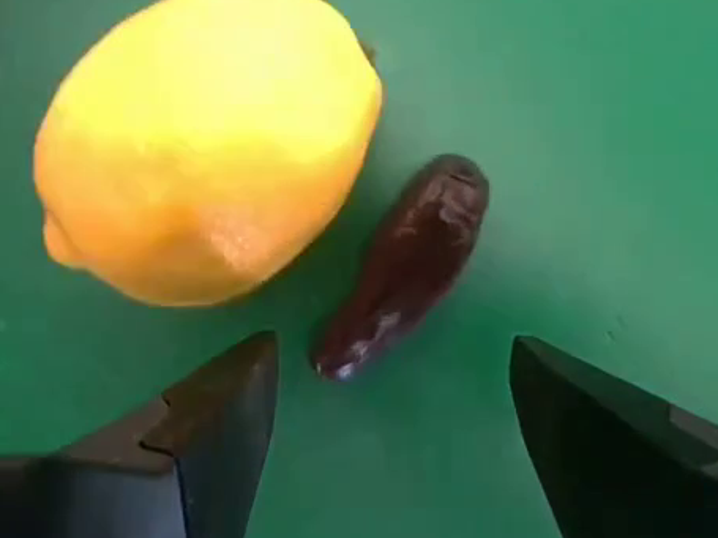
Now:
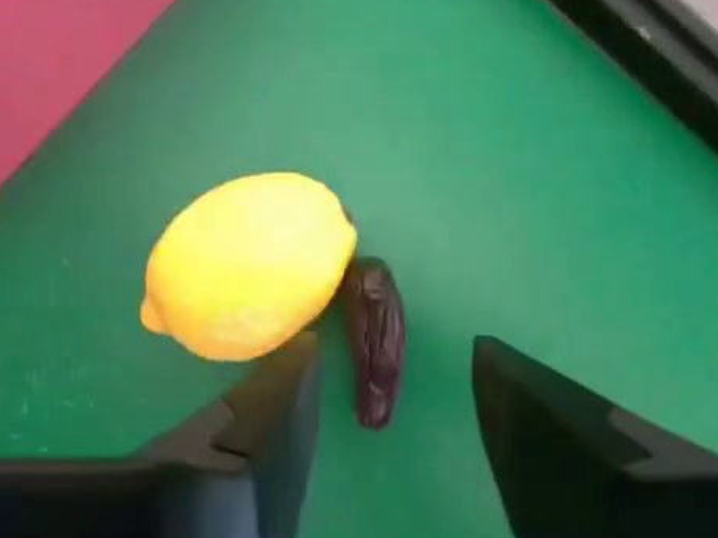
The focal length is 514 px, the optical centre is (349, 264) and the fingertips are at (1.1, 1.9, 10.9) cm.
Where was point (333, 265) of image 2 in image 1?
[348, 139]
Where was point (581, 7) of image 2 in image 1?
out of view
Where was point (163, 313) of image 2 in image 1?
[71, 237]
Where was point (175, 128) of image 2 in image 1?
out of view
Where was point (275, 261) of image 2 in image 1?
[248, 134]
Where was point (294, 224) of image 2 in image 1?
[276, 68]
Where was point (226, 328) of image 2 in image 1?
[178, 258]
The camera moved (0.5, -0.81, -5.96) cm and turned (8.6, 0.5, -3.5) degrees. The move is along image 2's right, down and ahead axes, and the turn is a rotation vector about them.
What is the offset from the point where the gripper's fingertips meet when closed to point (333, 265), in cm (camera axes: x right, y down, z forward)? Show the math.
Same point in image 1: (348, 139)
Lens distortion: small
With the camera's turn undone = (348, 139) rotated by (-8.6, -0.5, 3.5) degrees = (349, 218)
Disparity in y = 218 - 265 = -47 px
Pixels from centre = 218 - 264 = -46 px
Depth = (focal length * move down - pixels from centre * move ahead) / disparity = (514 * (-0.81) - (-46) * (-5.96)) / (-47) = (-416.34 - 274.16) / (-47) = -690.5 / (-47) = 14.7 cm
Right of the camera = (x - centre x) * depth / focal length = (333 - 349) * 14.7 / 514 = -0.5 cm
Down from the camera = (y - centre y) * depth / focal length = (265 - 264) * 14.7 / 514 = 0.0 cm
Offset = (right, down, depth) - fingertips = (-0.5, 0.0, 14.7) - (1.1, 1.9, 10.9) = (-1.6, -1.9, 3.8) cm
Would closing now pinch that exact spot? no
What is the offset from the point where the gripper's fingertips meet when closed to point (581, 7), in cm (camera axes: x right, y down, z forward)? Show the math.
Same point in image 1: out of view, so can't triangulate
Depth by eye ≈ 19.2 cm
Right of the camera ≈ 8.8 cm
Down from the camera ≈ -9.7 cm
Offset = (right, down, depth) - fingertips = (8.8, -9.7, 19.2) - (1.1, 1.9, 10.9) = (7.7, -11.6, 8.3) cm
Would closing now pinch that exact spot? no
